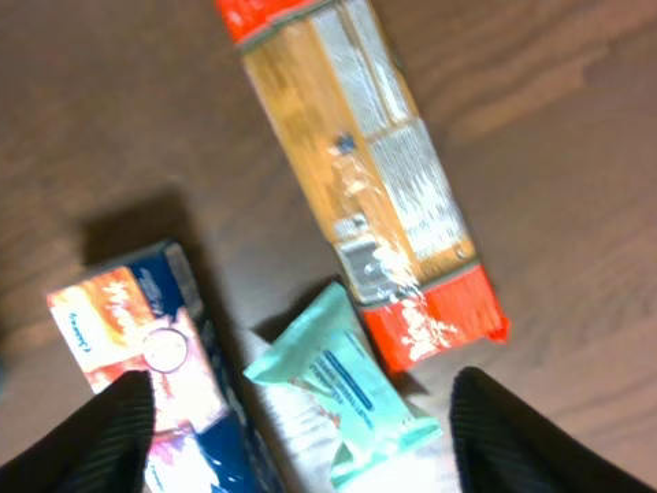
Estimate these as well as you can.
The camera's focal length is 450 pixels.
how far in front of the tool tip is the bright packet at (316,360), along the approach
15.9 centimeters along the approach axis.
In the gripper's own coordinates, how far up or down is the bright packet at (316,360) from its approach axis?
Shift 11.7 centimeters down.
